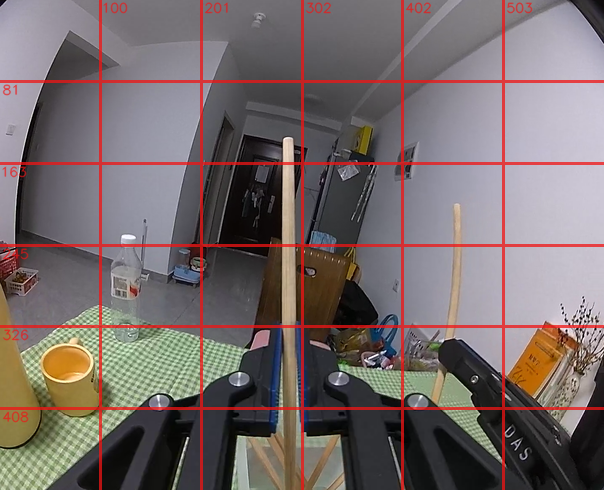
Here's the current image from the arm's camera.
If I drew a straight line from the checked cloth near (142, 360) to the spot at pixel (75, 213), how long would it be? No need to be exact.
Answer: Around 3.1 m.
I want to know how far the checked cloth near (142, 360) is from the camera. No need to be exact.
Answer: Around 0.4 m.
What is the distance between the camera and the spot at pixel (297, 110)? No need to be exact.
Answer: Around 4.1 m.
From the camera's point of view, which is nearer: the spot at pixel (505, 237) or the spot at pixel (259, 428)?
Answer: The spot at pixel (259, 428).
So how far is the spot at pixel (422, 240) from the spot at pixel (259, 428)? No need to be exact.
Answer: Around 1.8 m.
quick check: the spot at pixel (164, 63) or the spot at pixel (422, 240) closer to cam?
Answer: The spot at pixel (422, 240).
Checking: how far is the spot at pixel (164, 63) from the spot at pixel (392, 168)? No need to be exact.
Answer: Around 2.8 m.
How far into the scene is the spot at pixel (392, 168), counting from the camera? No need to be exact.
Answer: Around 2.5 m.
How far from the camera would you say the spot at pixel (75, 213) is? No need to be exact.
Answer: Around 2.2 m.
